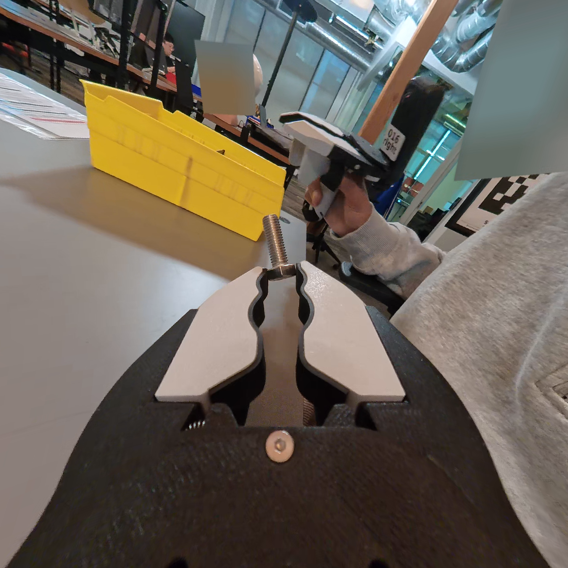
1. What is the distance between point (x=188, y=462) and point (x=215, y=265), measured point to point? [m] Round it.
About 0.27 m.
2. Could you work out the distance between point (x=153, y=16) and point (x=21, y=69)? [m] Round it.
About 3.72 m.
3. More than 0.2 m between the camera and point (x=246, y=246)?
Yes.
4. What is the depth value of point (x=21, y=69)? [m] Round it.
About 3.00 m.
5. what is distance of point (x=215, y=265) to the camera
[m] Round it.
About 0.30 m.
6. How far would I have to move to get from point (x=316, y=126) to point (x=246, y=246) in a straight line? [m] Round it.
About 0.19 m.
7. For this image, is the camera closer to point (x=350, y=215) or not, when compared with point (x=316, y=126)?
No.
